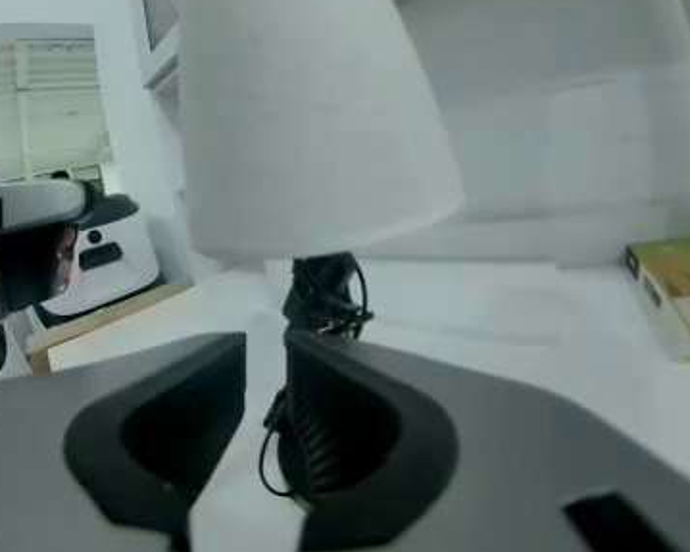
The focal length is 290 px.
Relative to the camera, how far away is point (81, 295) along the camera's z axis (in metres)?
0.743

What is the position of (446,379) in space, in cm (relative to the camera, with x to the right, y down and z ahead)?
(2.9, 2.9, 8.6)

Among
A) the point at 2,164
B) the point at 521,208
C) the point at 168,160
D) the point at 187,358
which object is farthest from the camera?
the point at 2,164

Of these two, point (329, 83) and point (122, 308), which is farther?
point (122, 308)

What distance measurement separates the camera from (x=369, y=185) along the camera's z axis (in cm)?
9.8

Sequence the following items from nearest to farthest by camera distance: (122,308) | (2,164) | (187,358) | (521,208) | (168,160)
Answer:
(187,358) < (521,208) < (168,160) < (122,308) < (2,164)

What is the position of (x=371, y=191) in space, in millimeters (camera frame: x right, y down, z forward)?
(10, -28, 98)

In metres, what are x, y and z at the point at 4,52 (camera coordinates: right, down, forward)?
(-2.494, -1.531, 0.732)

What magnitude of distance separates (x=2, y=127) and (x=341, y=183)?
4.398 m

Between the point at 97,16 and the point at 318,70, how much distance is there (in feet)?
7.480

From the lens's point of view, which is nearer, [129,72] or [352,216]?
[352,216]

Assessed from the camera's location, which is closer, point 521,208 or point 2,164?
point 521,208

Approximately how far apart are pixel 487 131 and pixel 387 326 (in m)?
0.344

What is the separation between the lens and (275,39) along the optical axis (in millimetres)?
81

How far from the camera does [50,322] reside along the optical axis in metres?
0.700

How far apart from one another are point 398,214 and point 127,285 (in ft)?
3.690

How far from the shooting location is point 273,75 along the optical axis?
8.4 cm

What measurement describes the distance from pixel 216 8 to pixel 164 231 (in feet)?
4.359

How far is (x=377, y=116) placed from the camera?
95 millimetres

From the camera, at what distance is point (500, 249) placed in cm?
49.5

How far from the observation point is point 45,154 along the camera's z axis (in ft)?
7.239

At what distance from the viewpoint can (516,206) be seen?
0.475 metres

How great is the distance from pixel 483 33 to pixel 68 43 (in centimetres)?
283.7
